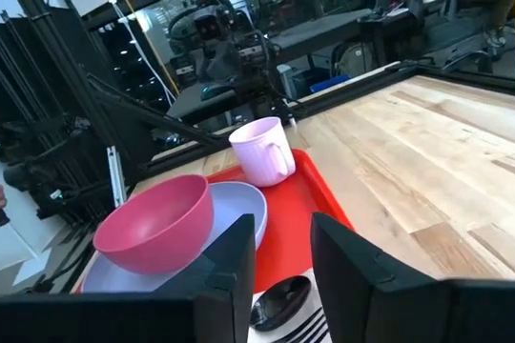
Give me the depth of the spoon.
0.264 metres
Measure how far the spoon sits above or below the gripper's centerline in the wrist view.
0.143 metres down
